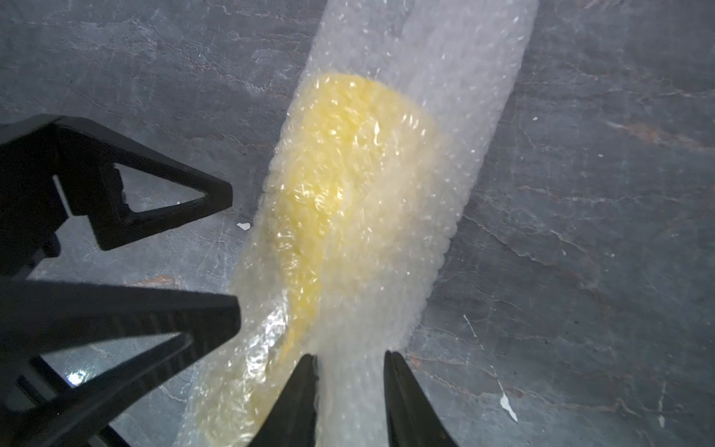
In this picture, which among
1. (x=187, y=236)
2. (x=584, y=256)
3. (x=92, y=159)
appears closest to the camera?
(x=92, y=159)

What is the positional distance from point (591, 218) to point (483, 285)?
8.2cm

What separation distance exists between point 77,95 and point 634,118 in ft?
1.552

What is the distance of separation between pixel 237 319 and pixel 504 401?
0.179m

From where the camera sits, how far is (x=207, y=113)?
0.221m

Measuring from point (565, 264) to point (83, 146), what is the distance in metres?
0.287

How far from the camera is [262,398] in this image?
119 mm

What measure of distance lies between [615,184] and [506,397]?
0.151m

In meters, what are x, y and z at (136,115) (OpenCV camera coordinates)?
(-0.202, -0.094, 0.234)

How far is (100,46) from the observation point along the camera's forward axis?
24.8cm

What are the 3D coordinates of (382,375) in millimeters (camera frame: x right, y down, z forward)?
(16, 73, 128)

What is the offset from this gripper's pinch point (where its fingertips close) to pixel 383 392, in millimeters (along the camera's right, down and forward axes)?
(15, 29, 31)

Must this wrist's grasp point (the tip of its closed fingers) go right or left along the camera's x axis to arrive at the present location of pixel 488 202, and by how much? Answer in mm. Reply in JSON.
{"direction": "right", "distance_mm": 97}

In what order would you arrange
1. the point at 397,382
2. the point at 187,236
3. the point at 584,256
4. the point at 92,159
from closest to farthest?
the point at 397,382 < the point at 92,159 < the point at 584,256 < the point at 187,236

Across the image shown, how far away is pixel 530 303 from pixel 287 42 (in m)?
0.267

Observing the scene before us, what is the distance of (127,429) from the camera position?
205 millimetres

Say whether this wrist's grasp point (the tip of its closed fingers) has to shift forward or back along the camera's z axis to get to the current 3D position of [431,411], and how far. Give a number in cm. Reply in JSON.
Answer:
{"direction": "back", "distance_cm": 3.0}

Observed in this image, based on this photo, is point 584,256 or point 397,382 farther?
point 584,256

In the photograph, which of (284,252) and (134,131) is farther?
(134,131)

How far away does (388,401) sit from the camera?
0.082 m

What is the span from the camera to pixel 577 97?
17.6 cm

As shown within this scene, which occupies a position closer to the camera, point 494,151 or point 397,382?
point 397,382

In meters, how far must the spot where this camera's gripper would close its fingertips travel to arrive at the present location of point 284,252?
0.060

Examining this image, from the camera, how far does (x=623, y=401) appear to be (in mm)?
156

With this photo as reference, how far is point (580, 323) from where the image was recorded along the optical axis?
0.535 ft

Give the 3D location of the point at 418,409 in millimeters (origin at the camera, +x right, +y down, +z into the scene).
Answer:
(18, 46, 66)

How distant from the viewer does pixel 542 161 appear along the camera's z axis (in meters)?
0.175
